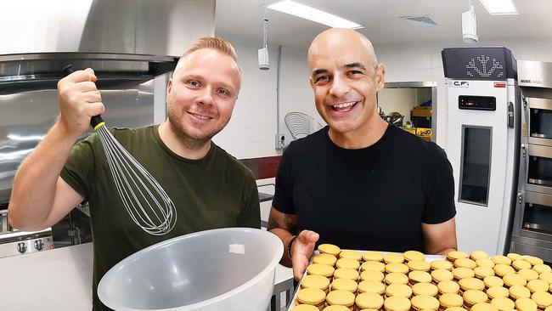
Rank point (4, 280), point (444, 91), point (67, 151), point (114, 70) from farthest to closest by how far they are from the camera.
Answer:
point (444, 91) > point (114, 70) > point (4, 280) > point (67, 151)

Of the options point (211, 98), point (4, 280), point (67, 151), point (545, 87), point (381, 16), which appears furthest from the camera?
point (381, 16)

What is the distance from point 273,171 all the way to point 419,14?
262 centimetres

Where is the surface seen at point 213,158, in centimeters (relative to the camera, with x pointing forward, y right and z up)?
(124, -21, -1)

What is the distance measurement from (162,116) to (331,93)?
2409 millimetres

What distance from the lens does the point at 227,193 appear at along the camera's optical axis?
1.20 metres

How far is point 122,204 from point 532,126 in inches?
132

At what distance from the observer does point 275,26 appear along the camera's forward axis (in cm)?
412

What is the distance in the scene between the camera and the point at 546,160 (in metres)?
3.08

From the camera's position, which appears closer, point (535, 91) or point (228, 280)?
point (228, 280)

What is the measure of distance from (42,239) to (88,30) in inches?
44.2

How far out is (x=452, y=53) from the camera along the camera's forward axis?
3.17m

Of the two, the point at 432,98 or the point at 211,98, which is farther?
the point at 432,98

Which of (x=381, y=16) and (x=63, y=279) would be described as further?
(x=381, y=16)

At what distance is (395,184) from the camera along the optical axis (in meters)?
1.19

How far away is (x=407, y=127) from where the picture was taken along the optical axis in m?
6.39

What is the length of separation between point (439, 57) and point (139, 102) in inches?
169

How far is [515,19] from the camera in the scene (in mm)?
3672

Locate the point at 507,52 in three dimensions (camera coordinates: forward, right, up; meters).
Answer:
(2.96, 1.88, 0.84)

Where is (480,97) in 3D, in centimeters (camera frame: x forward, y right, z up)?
(310, 174, 50)

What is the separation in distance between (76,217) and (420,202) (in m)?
1.85

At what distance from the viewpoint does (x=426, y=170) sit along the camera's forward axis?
1.21 m

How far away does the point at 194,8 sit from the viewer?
204 centimetres
